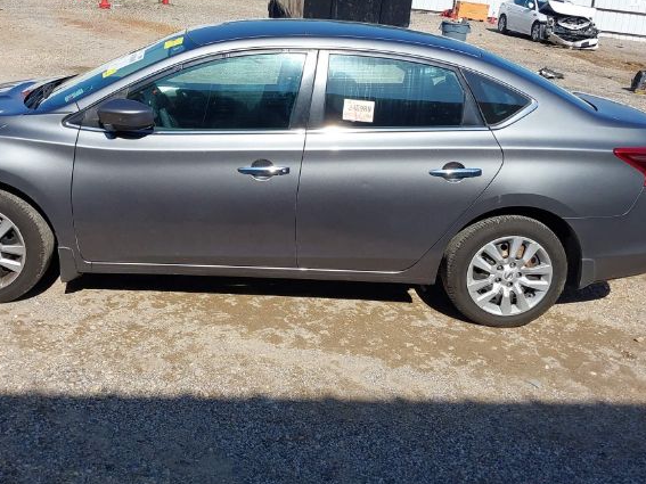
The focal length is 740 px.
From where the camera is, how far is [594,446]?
12.0 ft

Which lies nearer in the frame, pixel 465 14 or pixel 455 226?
pixel 455 226

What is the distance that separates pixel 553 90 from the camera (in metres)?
4.63

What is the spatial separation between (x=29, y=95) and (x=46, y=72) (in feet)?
27.9

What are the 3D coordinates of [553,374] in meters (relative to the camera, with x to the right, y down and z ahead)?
(1.28, 0.73, 4.28)

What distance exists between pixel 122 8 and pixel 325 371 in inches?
861

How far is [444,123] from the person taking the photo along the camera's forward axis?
4440 mm

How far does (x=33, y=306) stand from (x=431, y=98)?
2.70m

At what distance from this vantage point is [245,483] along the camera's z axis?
3.15 m

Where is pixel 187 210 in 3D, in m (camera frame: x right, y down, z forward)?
(-0.78, -0.18, 4.22)

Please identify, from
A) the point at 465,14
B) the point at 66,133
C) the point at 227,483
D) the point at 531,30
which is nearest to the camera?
the point at 227,483

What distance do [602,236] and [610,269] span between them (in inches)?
9.4

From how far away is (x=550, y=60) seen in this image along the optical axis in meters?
20.8

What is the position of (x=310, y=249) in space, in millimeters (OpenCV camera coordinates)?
(-76, 45, 4390)

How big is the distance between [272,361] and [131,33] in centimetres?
1614

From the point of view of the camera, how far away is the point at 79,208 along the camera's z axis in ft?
13.7

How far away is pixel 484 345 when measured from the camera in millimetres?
4496

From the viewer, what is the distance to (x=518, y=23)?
2629 cm

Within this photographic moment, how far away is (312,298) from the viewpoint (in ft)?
15.9

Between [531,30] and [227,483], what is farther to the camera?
[531,30]

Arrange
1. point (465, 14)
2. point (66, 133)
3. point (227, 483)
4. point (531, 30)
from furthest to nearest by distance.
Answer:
point (465, 14), point (531, 30), point (66, 133), point (227, 483)

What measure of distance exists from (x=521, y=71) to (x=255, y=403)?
2630 mm

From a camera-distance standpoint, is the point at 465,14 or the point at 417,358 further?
the point at 465,14
